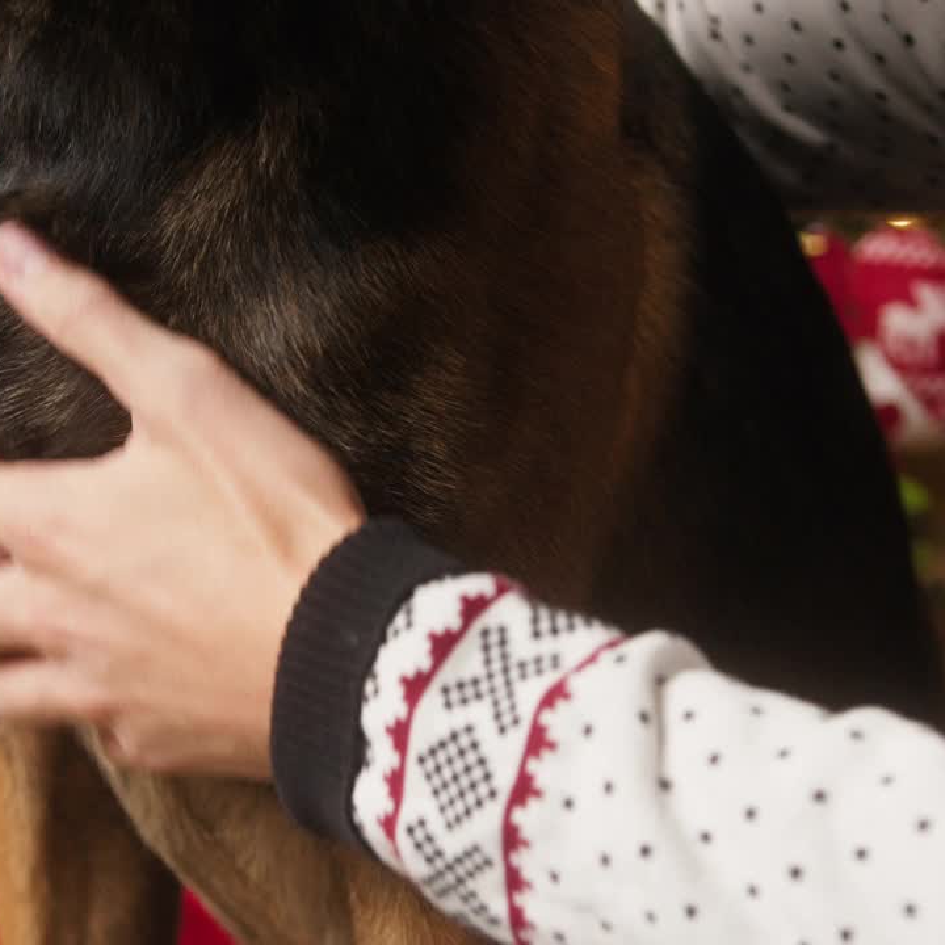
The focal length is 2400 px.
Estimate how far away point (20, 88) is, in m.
0.74
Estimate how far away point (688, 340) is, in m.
0.82
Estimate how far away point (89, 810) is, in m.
0.81
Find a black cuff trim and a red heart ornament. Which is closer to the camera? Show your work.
Black cuff trim: pixel (340, 668), depth ≈ 68.8 cm
Red heart ornament: pixel (940, 320), depth ≈ 135.9 cm
Depths: 68.8 < 135.9
Closer: black cuff trim
